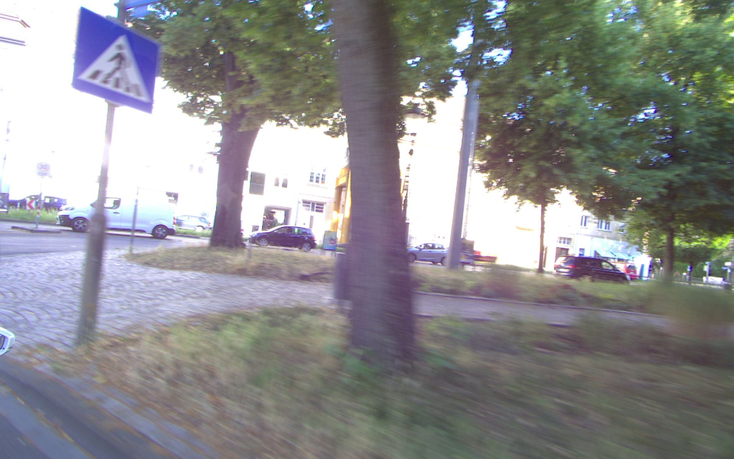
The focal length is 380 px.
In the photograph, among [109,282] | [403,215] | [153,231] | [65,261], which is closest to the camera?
[403,215]

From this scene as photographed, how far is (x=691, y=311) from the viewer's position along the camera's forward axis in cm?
456

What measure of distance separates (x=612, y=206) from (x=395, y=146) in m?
13.3

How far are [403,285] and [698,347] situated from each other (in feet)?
11.3

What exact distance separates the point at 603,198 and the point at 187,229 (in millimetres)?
29575

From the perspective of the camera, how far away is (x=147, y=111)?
3875 millimetres

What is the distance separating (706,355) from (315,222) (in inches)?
1427

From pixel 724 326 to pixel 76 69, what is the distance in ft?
23.7

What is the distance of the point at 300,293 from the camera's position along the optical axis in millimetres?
6545

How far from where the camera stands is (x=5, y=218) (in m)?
18.6

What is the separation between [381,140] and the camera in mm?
2985

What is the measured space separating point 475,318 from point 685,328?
246 centimetres

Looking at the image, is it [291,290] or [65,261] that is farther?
[65,261]

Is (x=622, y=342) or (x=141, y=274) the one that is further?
(x=141, y=274)

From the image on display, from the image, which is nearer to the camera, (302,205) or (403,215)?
(403,215)

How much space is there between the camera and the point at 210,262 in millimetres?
8658

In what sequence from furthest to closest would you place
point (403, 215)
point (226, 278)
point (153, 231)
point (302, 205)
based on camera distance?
point (302, 205), point (153, 231), point (226, 278), point (403, 215)

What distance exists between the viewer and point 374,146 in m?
2.98

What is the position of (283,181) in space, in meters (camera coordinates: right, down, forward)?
(-9.93, -6.50, 44.13)

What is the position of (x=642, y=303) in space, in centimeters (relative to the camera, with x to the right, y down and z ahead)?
(623, 139, 857)

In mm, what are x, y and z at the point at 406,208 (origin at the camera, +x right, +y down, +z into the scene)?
(308, -247, 3081)

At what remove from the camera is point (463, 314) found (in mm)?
5569

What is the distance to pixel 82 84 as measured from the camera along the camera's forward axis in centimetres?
340
